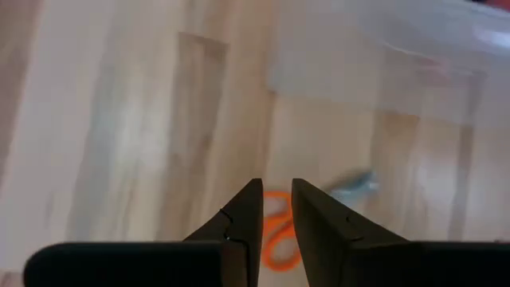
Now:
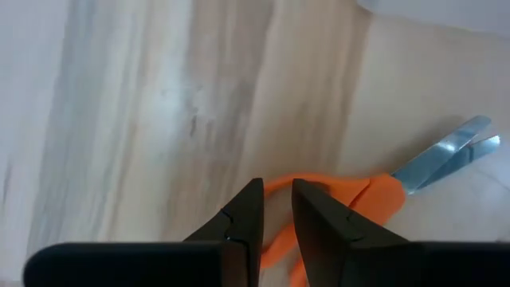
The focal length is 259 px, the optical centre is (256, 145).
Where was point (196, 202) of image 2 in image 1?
[178, 210]
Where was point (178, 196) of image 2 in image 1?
[166, 207]
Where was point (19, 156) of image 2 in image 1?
[56, 189]
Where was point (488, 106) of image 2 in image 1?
[343, 143]
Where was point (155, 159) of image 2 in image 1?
[151, 185]
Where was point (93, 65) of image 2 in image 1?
[110, 128]
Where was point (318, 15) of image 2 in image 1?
[247, 96]
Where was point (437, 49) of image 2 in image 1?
[314, 113]
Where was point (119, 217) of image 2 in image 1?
[127, 224]
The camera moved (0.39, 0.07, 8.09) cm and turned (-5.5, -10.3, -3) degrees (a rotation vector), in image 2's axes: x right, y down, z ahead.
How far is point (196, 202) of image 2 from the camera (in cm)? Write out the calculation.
Match in image 1: (178, 210)
Lens distortion: small
Corrected for the turn = (178, 210) rotated by (5.5, 10.3, 3) degrees = (225, 179)
Parallax in x = 225 - 196 = 29 px
Pixels from centre = 225 - 256 = -31 px
Depth = (focal length * move right - pixels from centre * move ahead) / parallax = (259 * 0.39 - (-31) * 8.09) / 29 = (101.01 - (-250.79)) / 29 = 351.8 / 29 = 12.1 cm
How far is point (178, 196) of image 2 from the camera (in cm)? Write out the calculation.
Match in image 1: (166, 207)
Lens distortion: small
Corrected for the turn = (166, 207) rotated by (5.5, 10.3, 3) degrees = (214, 176)
Parallax in x = 214 - 178 = 36 px
Pixels from centre = 214 - 256 = -42 px
Depth = (focal length * move right - pixels from centre * move ahead) / parallax = (259 * 0.39 - (-42) * 8.09) / 36 = (101.01 - (-339.78)) / 36 = 440.79 / 36 = 12.2 cm
